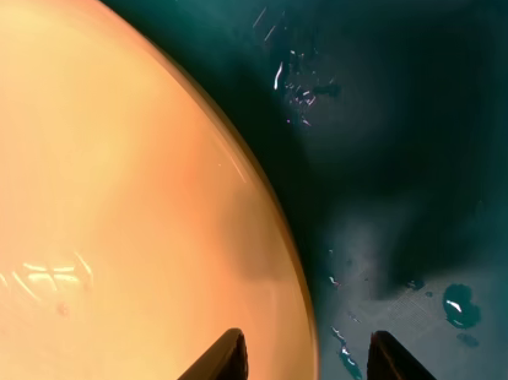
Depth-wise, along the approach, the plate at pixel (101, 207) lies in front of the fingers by 3.2 cm.
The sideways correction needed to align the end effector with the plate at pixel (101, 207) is 5.9 cm to the left.
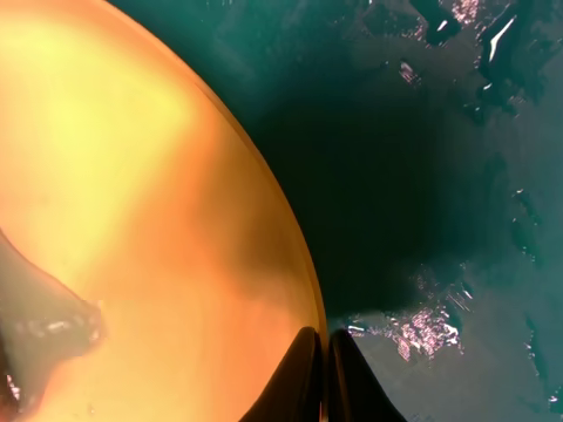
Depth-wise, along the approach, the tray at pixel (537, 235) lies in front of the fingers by 1.2 cm.
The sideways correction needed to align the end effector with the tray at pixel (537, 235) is 5.4 cm to the right.
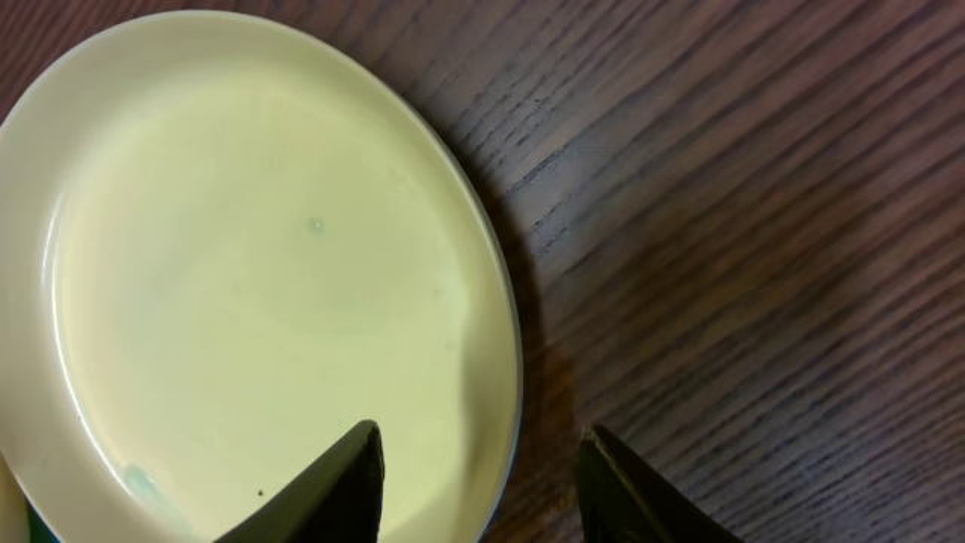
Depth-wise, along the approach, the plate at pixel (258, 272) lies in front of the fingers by 6.5 cm.
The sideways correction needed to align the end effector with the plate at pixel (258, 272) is 6.8 cm to the left.
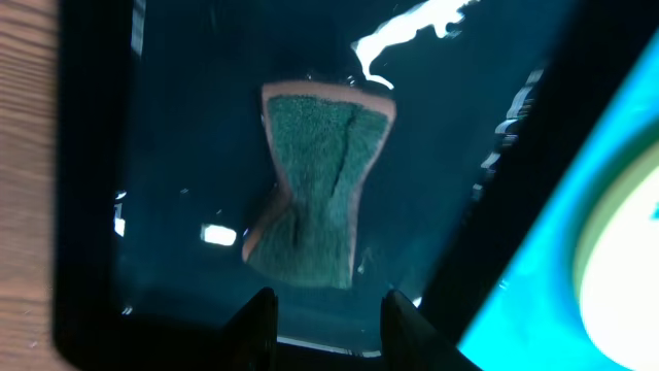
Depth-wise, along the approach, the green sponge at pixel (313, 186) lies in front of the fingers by 5.7 cm.
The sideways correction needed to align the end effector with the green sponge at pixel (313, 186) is 0.7 cm to the left.
